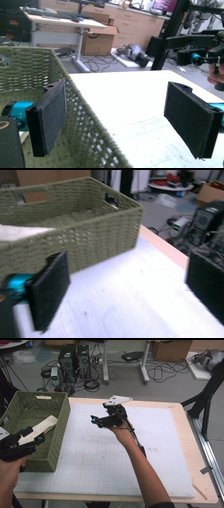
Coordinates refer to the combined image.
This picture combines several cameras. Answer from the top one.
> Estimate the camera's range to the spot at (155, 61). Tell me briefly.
About 1.61 m from the camera.
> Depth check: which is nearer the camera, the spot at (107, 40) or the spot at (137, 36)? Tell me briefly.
It's the spot at (107, 40).
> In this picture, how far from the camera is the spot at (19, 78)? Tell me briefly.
Its depth is about 0.35 m.
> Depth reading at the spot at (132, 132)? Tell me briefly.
0.36 m from the camera.
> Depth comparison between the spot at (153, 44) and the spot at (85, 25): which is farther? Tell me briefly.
The spot at (153, 44) lies farther out.
